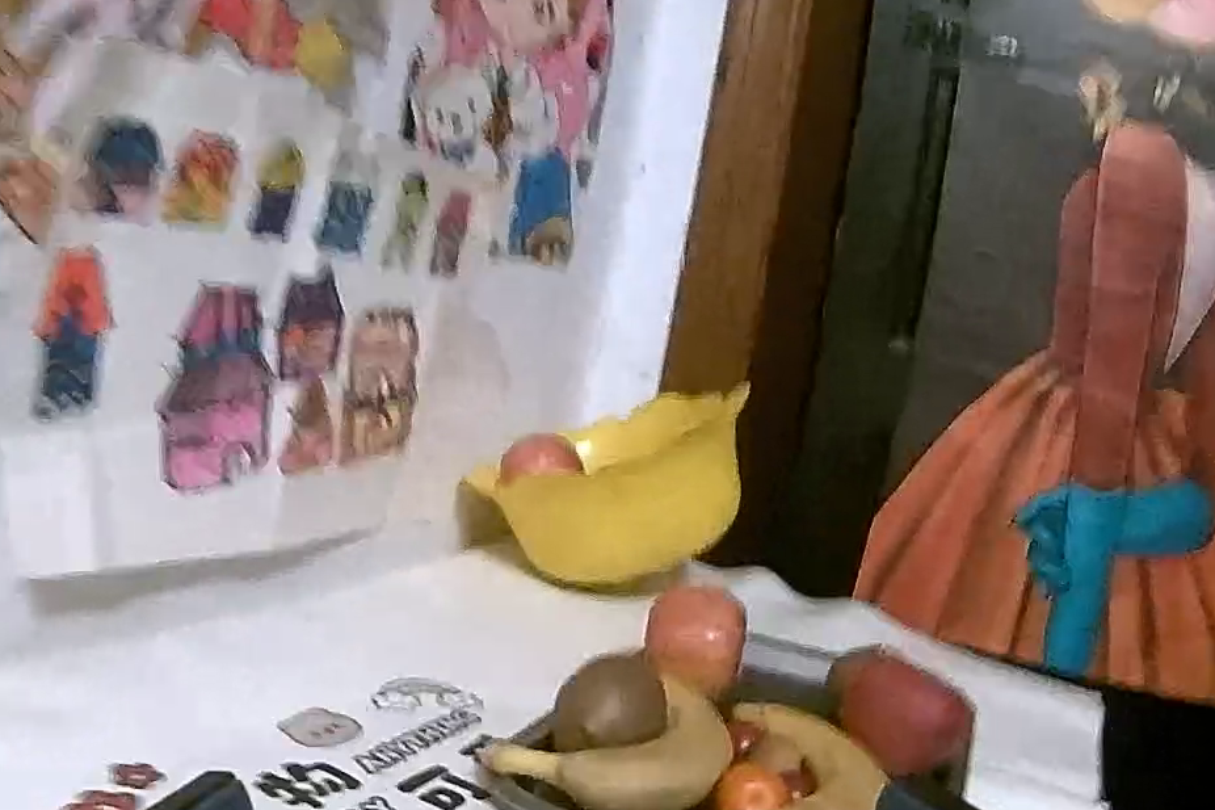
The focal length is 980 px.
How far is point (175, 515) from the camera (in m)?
0.490
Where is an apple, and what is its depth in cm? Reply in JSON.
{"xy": [693, 636], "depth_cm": 51.1}
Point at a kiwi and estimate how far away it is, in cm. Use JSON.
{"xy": [612, 706], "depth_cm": 42.1}
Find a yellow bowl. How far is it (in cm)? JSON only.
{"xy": [622, 515], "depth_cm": 66.1}
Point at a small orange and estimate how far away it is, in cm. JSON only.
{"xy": [749, 792], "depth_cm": 39.9}
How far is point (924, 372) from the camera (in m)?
0.996
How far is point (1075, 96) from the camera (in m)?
0.888
